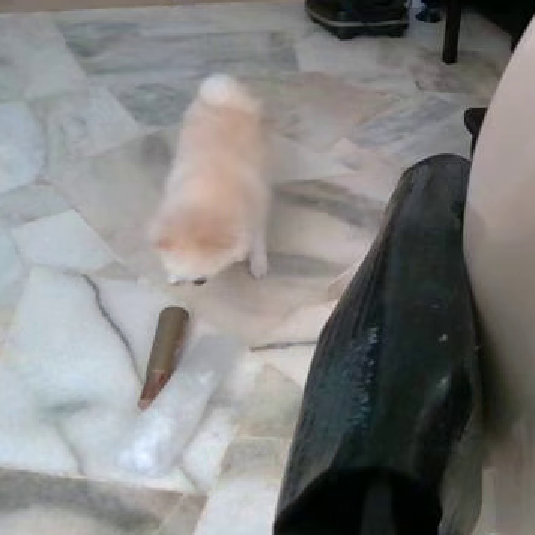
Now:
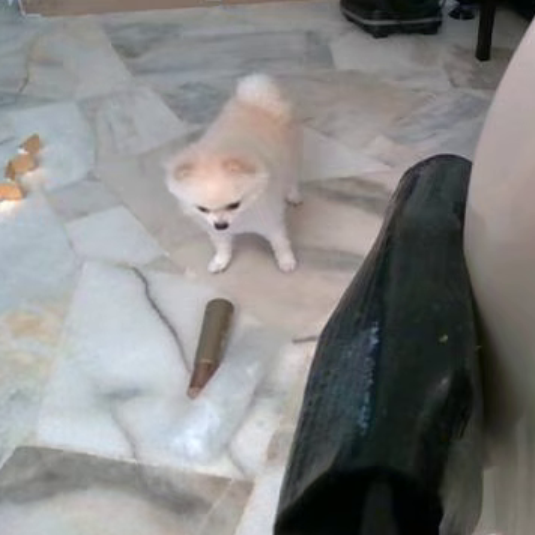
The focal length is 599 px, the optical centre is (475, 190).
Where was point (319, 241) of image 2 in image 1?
[280, 245]
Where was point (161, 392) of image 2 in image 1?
[110, 405]
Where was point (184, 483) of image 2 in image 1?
[132, 499]
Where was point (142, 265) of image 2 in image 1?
[92, 272]
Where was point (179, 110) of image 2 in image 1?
[136, 111]
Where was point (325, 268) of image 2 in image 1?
[286, 273]
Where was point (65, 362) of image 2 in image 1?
[7, 375]
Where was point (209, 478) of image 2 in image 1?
[160, 493]
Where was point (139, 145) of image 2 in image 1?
[92, 147]
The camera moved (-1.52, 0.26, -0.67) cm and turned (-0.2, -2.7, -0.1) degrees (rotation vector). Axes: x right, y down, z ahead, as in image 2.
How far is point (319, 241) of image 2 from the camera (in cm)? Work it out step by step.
Match in image 1: (280, 245)
Lens distortion: small
Corrected for the turn = (280, 245) rotated by (0.2, 2.7, 0.1) degrees = (311, 242)
Disparity in x = 311 - 319 = -8 px, too small to triangulate
Estimated depth ~ 108.7 cm
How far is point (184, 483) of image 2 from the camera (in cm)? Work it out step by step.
Match in image 1: (132, 499)
Lens distortion: small
Corrected for the turn = (132, 499) rotated by (0.2, 2.7, 0.1) degrees = (169, 488)
Disparity in x = 169 - 184 = -15 px
Pixels from centre = 169 - 475 = -306 px
Depth = (focal length * move right - pixels from centre * move ahead) / disparity = (599 * (-1.52) - (-306) * (-0.67)) / (-15) = (-910.48 - 205.02) / (-15) = -1115.5 / (-15) = 74.4 cm
